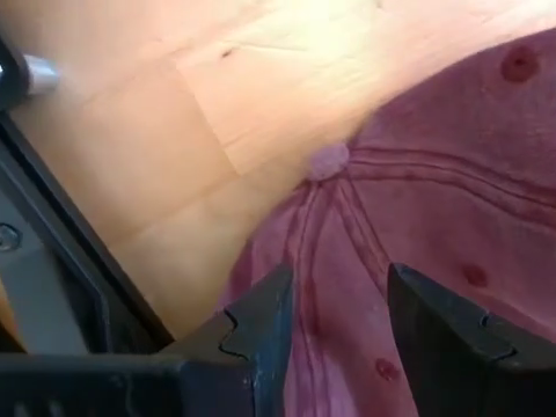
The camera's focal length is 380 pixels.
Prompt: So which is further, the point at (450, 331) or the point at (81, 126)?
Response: The point at (81, 126).

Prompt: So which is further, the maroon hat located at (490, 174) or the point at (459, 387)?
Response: The maroon hat located at (490, 174).

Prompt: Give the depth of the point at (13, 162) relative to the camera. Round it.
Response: 12 cm.

